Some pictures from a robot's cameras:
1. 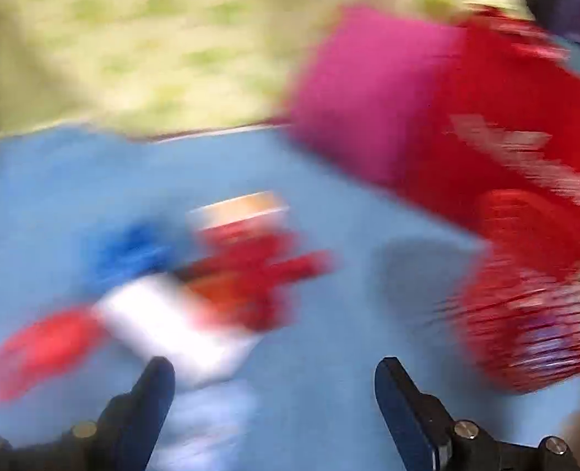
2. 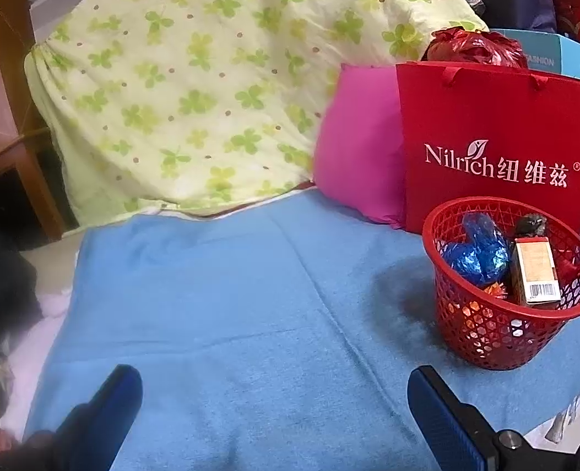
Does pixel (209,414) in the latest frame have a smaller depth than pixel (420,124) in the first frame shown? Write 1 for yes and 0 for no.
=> 1
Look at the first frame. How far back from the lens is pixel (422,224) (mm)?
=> 521 millimetres
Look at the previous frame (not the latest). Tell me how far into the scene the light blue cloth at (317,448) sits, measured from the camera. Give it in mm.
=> 237 millimetres
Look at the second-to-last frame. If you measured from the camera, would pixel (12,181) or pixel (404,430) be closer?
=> Pixel (404,430)
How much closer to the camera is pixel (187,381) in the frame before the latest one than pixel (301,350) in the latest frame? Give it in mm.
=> 170 millimetres
